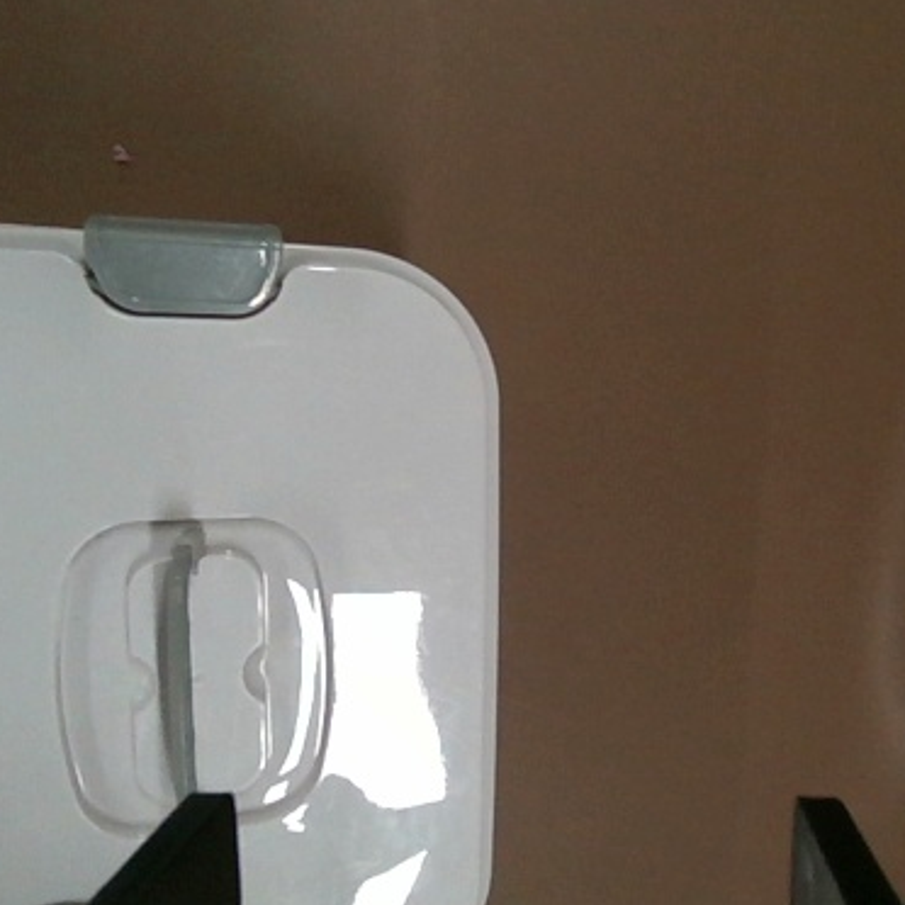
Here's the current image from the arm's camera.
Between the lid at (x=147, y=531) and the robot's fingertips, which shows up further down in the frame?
the robot's fingertips

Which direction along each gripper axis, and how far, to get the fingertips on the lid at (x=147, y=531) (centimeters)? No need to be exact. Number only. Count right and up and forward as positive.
-14, 3, 18

